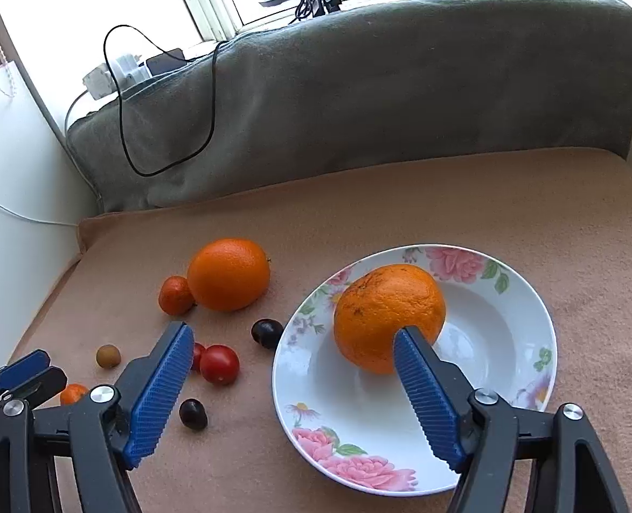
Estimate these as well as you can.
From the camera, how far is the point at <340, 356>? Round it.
22 centimeters
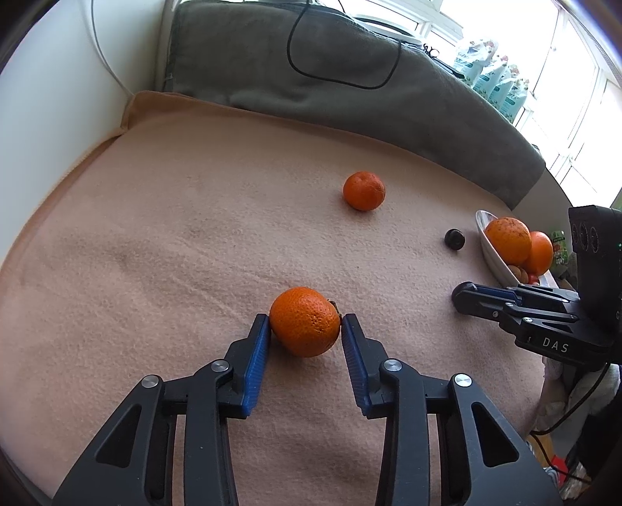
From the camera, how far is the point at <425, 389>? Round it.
6 centimeters
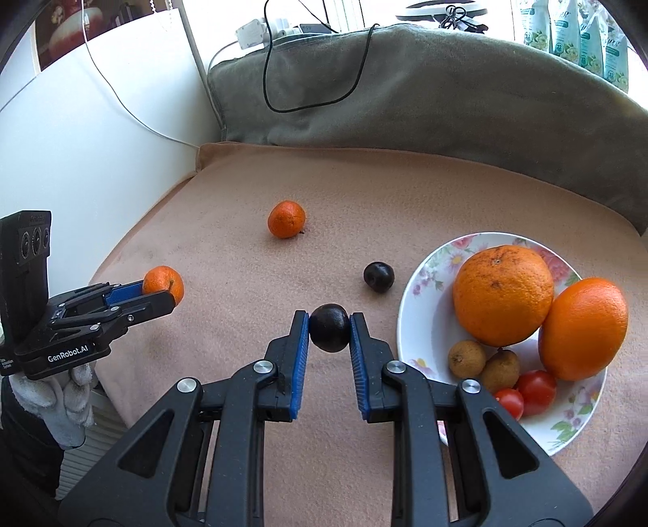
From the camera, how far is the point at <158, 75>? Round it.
29 centimeters
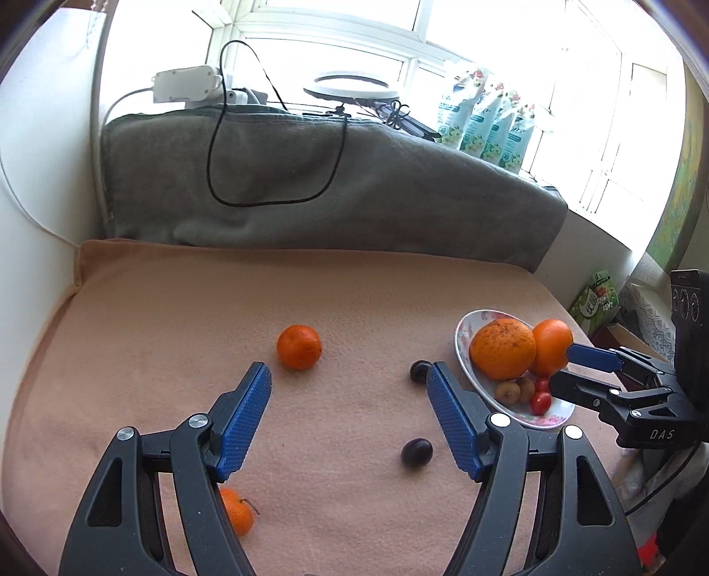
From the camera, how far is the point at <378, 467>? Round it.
18 centimeters
